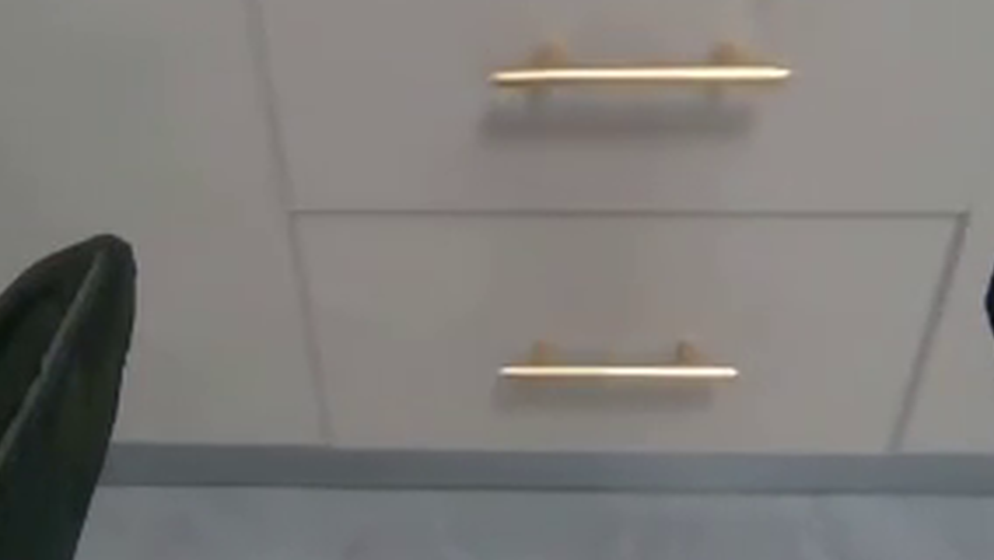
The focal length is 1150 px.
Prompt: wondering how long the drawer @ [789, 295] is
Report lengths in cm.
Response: 42 cm

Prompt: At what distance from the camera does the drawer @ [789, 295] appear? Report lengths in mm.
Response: 774 mm

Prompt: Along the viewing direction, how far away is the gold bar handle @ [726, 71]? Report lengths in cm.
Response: 64 cm

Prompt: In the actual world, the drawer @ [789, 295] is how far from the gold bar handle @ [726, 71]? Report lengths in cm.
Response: 20 cm

